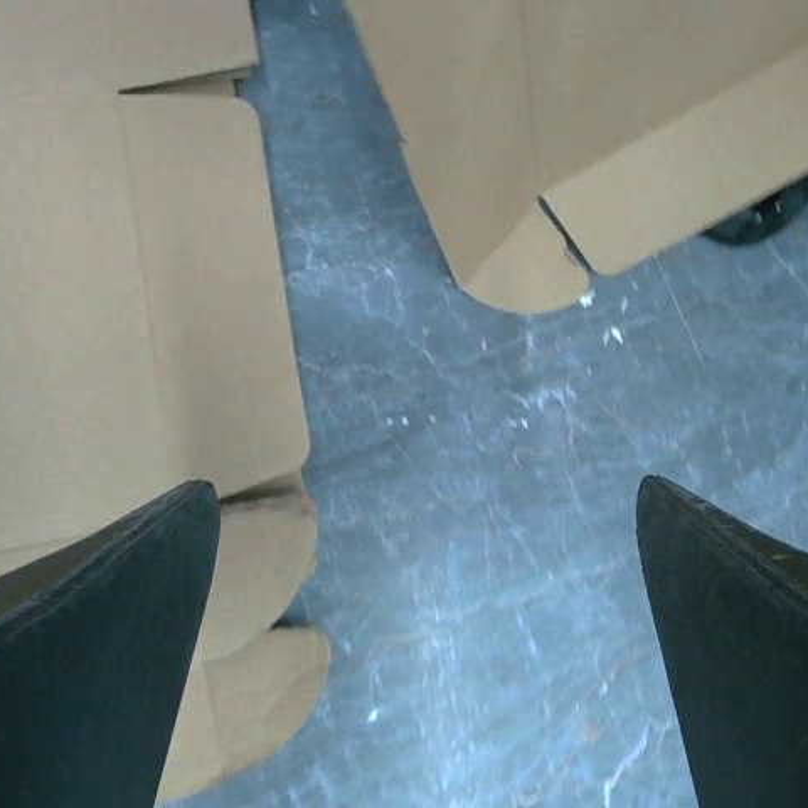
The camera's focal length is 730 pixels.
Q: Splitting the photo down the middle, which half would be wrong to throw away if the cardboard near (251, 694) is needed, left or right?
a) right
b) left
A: b
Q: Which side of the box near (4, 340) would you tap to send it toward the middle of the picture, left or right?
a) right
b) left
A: b
